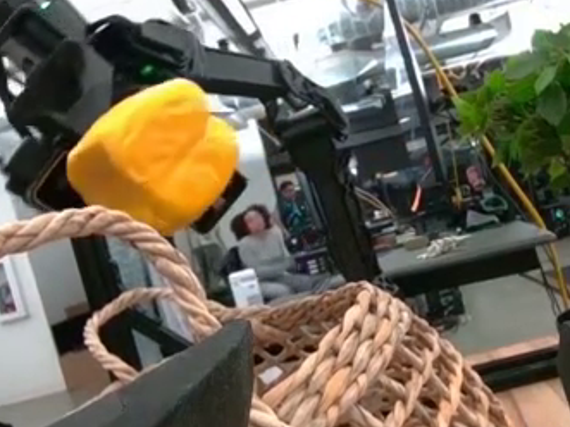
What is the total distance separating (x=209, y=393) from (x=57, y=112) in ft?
1.136

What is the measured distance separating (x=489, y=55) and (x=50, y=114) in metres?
5.385

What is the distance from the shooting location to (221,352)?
0.090 metres

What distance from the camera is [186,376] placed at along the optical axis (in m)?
0.081

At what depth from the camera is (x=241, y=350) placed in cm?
9.4

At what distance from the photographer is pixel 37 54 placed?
0.386m

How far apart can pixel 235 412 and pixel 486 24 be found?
5683mm

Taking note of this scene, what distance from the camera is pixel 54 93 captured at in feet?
1.255

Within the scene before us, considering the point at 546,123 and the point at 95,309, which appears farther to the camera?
the point at 95,309

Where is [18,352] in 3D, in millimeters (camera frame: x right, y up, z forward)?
(-2507, -1331, 5609)

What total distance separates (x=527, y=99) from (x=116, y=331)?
1.939 feet

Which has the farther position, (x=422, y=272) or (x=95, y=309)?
(x=422, y=272)

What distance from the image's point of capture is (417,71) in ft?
3.486

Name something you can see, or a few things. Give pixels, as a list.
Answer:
- yellow pepper (152,157)
- looping handle (30,231)

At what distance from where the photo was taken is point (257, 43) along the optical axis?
376.7cm

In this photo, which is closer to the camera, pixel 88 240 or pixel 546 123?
pixel 546 123

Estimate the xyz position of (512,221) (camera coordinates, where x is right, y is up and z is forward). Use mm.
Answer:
(591, -19, 1383)

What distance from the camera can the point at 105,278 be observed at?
2.537 ft
